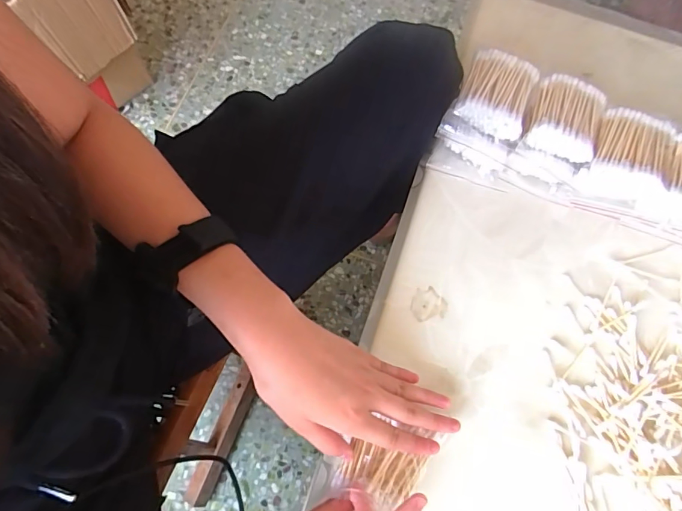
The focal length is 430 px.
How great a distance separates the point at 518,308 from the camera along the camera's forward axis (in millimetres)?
379

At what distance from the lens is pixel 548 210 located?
0.408m

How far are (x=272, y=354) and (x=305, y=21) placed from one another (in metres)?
0.946

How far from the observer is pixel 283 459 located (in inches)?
27.83

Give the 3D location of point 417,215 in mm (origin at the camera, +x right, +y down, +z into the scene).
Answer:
(70, -37, 401)

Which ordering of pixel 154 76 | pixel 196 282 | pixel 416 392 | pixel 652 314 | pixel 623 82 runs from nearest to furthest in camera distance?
pixel 196 282, pixel 416 392, pixel 652 314, pixel 623 82, pixel 154 76

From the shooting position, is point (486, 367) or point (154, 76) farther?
point (154, 76)

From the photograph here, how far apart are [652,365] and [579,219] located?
139 millimetres

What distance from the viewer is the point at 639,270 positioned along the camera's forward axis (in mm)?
396

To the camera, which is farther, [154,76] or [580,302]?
[154,76]

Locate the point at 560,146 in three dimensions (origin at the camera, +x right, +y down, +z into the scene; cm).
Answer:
(19.5, -9.7, 38.6)

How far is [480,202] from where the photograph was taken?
15.73 inches

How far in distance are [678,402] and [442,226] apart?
0.237 metres

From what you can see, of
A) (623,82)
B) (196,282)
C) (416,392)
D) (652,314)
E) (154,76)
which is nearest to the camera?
(196,282)

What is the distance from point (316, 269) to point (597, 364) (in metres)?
0.278

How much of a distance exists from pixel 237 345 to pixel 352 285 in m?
0.535

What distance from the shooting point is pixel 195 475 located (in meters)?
0.669

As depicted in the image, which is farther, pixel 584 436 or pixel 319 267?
pixel 319 267

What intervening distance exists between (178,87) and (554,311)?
0.856 metres

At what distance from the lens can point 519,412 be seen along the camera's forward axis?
0.356m

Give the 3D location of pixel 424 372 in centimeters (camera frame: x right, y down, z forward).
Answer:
(7.0, 9.8, 36.3)

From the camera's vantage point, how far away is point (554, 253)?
39.8 centimetres

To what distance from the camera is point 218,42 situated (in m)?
0.969
